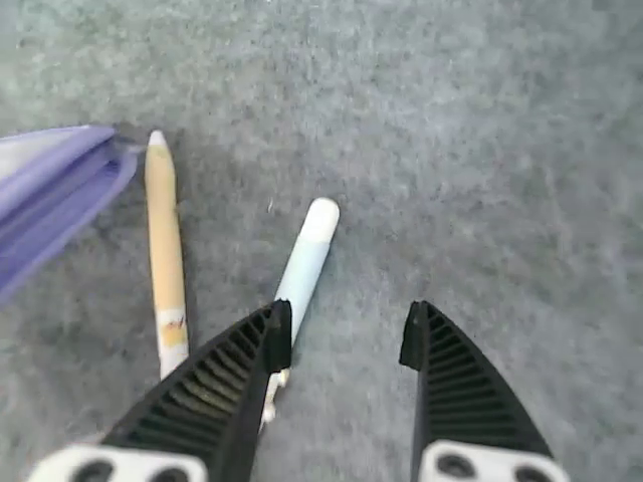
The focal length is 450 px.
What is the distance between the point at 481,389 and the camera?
0.094m

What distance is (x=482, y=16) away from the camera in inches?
6.67

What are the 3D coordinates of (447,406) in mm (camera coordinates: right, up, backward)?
(23, -33, -90)

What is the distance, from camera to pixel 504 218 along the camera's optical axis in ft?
0.532

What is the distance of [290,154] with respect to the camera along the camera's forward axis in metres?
0.177

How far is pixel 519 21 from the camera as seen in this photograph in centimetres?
16.7

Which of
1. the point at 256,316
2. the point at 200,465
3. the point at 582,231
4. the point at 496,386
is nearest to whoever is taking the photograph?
the point at 200,465

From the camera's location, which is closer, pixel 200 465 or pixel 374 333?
pixel 200 465

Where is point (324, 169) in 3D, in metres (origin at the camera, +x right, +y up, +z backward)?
(-0.003, 0.028, -0.174)

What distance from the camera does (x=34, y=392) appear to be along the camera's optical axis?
0.187 metres

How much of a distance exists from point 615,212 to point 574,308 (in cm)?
3.6

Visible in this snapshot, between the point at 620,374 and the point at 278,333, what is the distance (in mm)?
118

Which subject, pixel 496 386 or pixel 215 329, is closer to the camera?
pixel 496 386

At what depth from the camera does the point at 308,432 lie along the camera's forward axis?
17.1cm

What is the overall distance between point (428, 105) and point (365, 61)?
30mm

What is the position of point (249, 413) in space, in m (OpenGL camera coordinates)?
(-0.017, -0.037, -0.097)

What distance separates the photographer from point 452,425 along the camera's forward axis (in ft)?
0.278

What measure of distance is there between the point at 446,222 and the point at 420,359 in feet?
0.228

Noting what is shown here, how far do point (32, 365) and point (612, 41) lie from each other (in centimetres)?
25.7

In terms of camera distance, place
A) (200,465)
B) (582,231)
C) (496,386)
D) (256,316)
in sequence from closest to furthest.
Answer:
(200,465), (496,386), (256,316), (582,231)

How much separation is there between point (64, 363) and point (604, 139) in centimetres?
22.3

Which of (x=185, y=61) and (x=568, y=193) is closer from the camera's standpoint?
(x=568, y=193)

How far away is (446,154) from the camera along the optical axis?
0.548 feet
